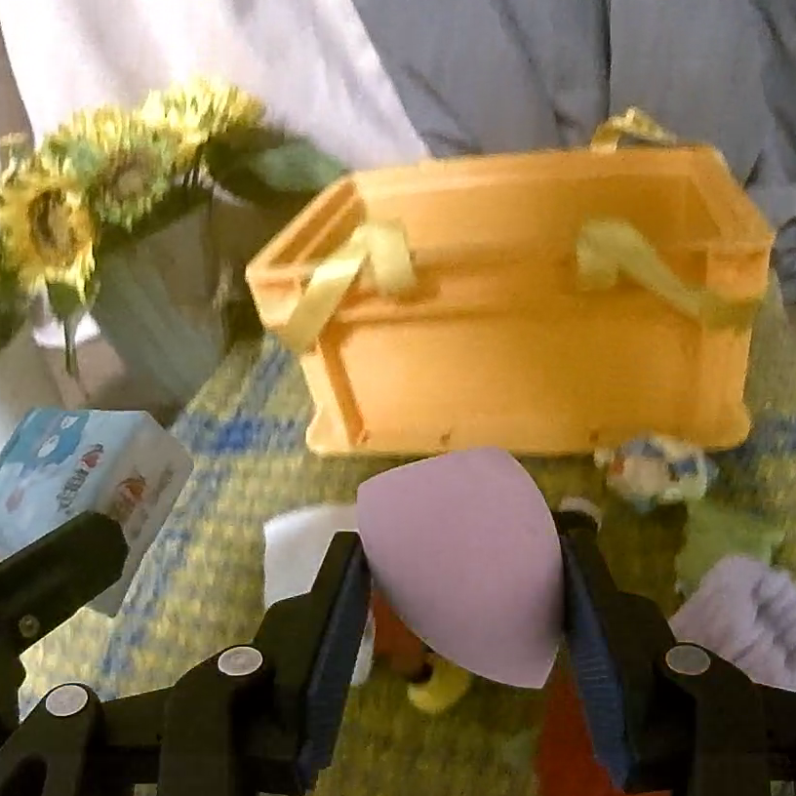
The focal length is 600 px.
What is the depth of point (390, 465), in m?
0.387
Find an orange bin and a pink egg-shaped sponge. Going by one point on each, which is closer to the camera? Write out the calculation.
Orange bin: at (508, 343), depth ≈ 33.3 cm
Pink egg-shaped sponge: at (459, 537), depth ≈ 10.4 cm
Depths: 10.4 < 33.3
Answer: pink egg-shaped sponge
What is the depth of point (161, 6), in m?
0.435
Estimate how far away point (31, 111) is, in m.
0.465
